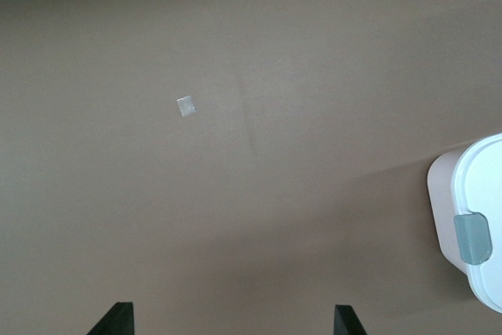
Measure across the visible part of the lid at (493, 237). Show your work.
Physical size: about 21.7 cm
Edge pixels: (493, 136), (493, 308)
Size in pixels = 308 - 136 = 172 px
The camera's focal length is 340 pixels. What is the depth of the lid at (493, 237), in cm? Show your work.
Depth = focal length * physical size / size in pixels = 340 * 21.7 / 172 = 42.9 cm
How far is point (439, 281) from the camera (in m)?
0.58
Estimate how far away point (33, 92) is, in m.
0.56
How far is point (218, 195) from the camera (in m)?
0.57
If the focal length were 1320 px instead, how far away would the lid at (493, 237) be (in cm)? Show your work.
Depth = focal length * physical size / size in pixels = 1320 * 21.7 / 172 = 166.5 cm
